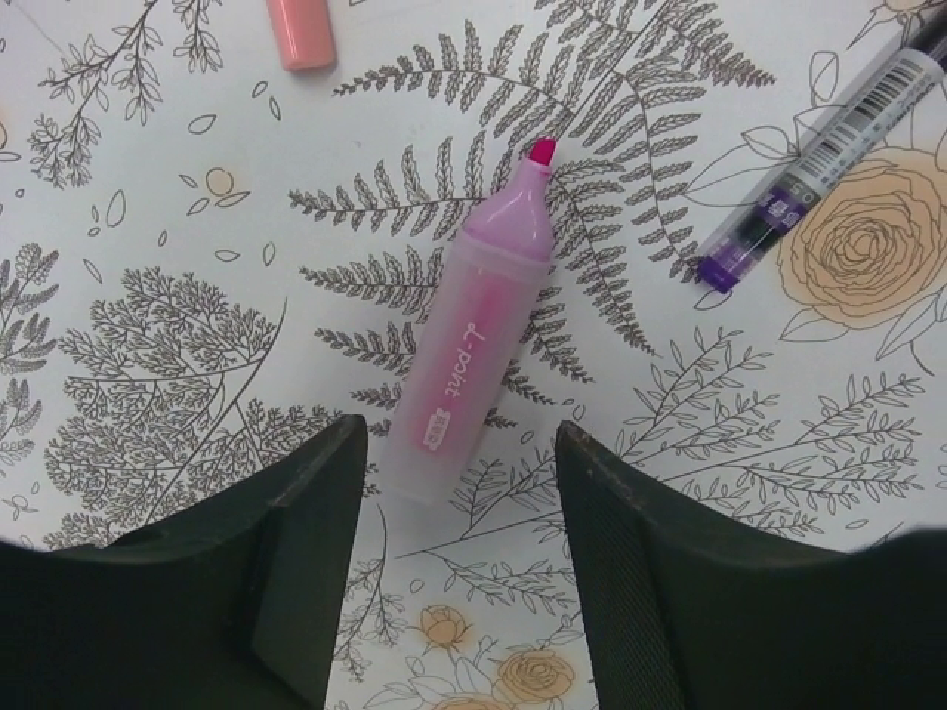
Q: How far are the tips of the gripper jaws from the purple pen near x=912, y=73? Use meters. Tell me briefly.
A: 0.123 m away.
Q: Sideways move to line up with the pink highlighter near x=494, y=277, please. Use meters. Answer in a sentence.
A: It's 0.009 m right.
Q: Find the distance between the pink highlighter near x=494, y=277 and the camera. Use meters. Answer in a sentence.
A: It's 0.134 m away.
